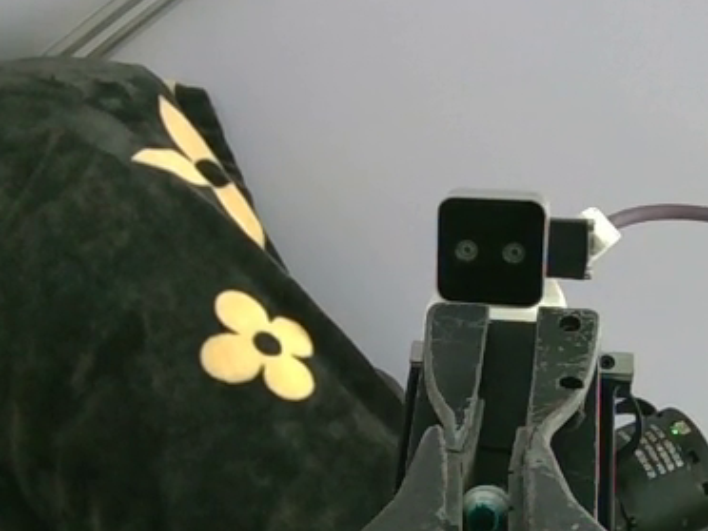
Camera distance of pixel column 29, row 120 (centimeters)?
Roughly 70.3 centimeters from the viewpoint.
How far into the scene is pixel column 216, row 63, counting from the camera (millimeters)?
Looks like 926 millimeters.
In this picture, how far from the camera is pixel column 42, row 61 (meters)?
Roughly 0.772 meters.
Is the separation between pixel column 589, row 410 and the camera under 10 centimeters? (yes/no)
no
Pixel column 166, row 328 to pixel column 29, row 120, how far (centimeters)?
Estimated: 19.7 centimeters.
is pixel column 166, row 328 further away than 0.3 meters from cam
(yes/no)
yes
